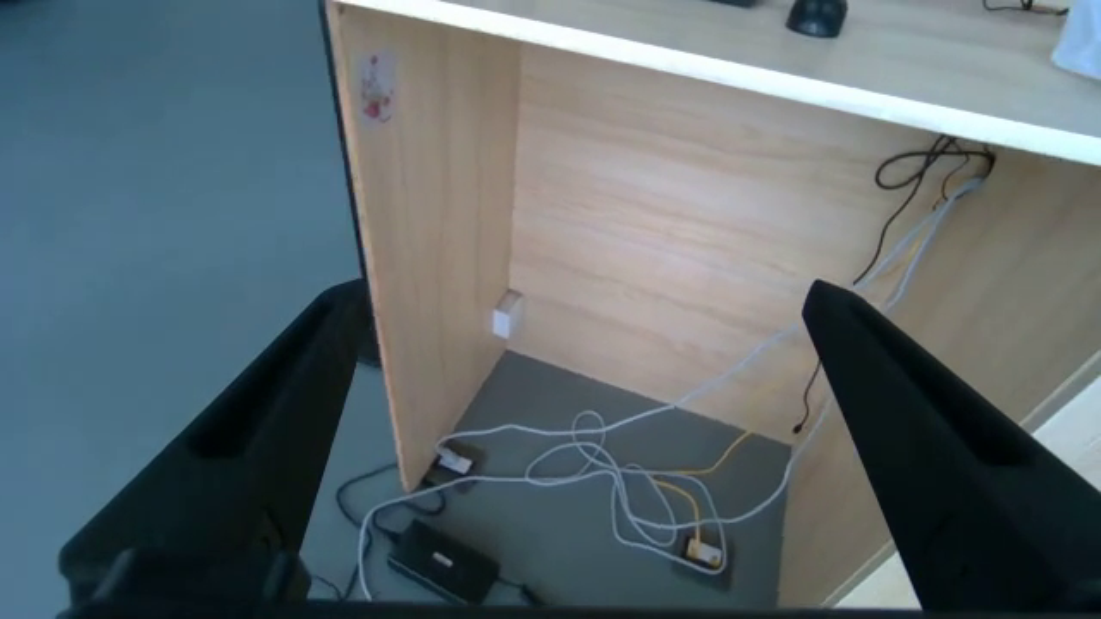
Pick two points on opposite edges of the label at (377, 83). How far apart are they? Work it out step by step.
Real size ≈ 7.7 cm
Edges: (377, 52), (377, 124)
Size in pixels = 124 - 52 = 72 px
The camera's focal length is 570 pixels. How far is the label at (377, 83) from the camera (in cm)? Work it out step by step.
Depth = focal length · real size / size in pixels = 570 · 7.7 / 72 = 61.0 cm
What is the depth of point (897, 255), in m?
0.946
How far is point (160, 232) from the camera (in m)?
1.715
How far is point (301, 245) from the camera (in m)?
1.712
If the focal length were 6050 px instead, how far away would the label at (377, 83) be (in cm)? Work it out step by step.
Depth = focal length · real size / size in pixels = 6050 · 7.7 / 72 = 647.0 cm
